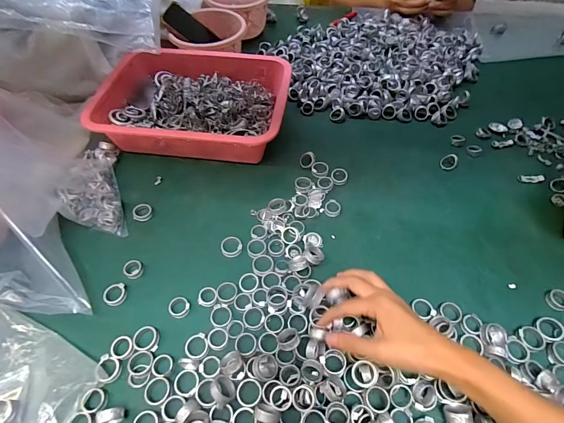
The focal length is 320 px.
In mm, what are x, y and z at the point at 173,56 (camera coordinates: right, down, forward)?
(-203, -288, 606)

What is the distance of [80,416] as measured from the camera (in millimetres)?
328

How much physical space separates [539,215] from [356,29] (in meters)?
0.550

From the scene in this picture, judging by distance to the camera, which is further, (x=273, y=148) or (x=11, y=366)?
(x=273, y=148)

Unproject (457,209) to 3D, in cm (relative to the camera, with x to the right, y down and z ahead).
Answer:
(25.9, -0.3, 48.0)

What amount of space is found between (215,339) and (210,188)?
0.226m

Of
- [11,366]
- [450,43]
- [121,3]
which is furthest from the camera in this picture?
[450,43]

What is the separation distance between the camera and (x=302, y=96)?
62.1 cm

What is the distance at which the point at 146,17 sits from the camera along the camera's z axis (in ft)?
1.738

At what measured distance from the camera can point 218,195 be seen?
1.622 feet

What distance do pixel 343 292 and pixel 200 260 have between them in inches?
7.43

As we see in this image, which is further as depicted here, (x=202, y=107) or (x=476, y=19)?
(x=476, y=19)

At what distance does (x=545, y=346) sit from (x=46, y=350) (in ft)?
1.816

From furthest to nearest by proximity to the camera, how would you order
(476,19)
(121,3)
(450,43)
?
1. (476,19)
2. (450,43)
3. (121,3)

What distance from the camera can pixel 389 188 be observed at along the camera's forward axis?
1.640ft

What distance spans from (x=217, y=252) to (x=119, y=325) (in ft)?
0.465

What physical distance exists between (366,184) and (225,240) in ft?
0.760

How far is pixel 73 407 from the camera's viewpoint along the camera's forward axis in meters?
0.327

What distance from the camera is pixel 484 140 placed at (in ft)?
1.845

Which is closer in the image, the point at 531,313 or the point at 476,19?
the point at 531,313

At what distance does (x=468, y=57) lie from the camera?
696 mm

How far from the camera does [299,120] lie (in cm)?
60.3

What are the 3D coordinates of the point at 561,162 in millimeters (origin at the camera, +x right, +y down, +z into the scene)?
(456, -80, 531)
